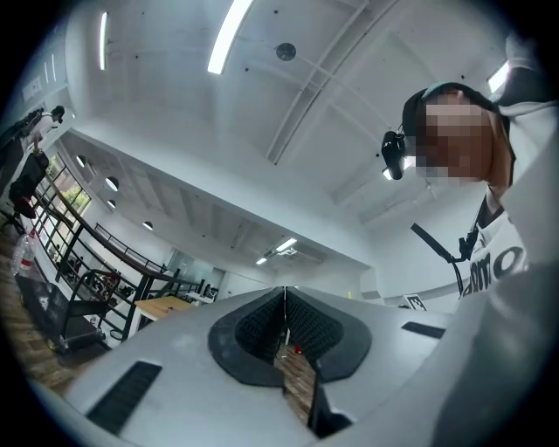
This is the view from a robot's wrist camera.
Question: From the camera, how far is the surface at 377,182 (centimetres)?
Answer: 220 centimetres.

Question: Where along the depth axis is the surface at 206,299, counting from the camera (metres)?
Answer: 2.85 metres.

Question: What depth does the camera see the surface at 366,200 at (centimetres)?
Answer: 261 centimetres.

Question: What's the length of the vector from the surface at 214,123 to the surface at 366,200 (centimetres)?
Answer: 359 centimetres.

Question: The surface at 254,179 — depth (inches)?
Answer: 81 inches.

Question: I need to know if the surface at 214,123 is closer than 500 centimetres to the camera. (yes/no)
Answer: Yes.

